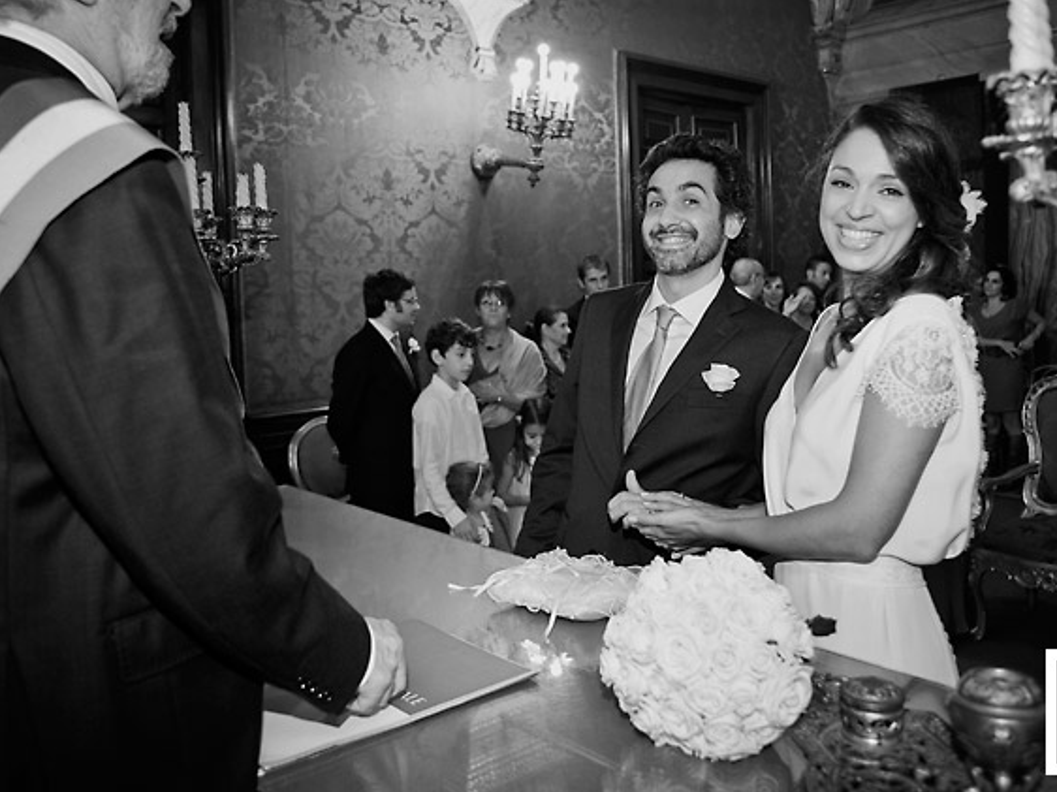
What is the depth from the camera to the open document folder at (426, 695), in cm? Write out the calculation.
Edges: (259, 770), (533, 670)
Actual span across the line of sight ≈ 42.1 cm
Span in pixels = √((533 − 259)² + (770 − 670)²) = 292 px
Focal length ≈ 960 px
Distance = focal length × actual span / span in pixels = 960 × 42.1 / 292 = 138.4 cm
